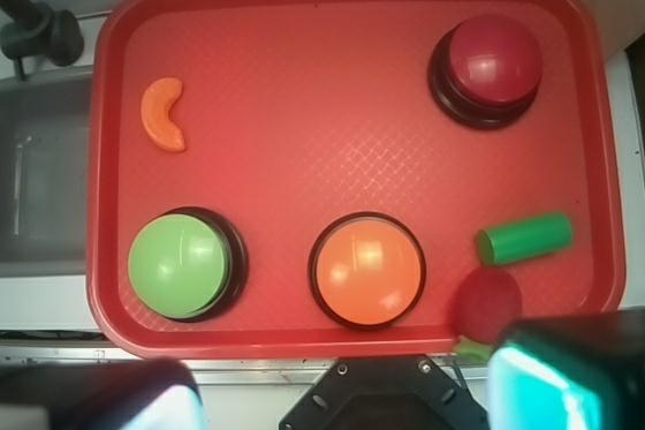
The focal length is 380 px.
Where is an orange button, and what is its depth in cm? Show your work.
Position in the image: (367, 271)
Opposite edges: (309, 270), (424, 270)
Apparent size = 424 - 309 = 115 px
Real size ≈ 8.5 cm
Distance = focal length * real size / apparent size = 380 * 8.5 / 115 = 28.1 cm
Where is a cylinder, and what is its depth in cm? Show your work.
Position in the image: (525, 238)
Opposite edges: (478, 250), (571, 227)
Apparent size = sqrt((571 - 478)^2 + (250 - 227)^2) = 96 px
Real size ≈ 7.2 cm
Distance = focal length * real size / apparent size = 380 * 7.2 / 96 = 28.5 cm
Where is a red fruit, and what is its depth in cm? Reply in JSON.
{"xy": [487, 302], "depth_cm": 26.6}
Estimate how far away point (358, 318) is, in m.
0.277
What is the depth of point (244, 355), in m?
0.291
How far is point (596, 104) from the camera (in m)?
0.304
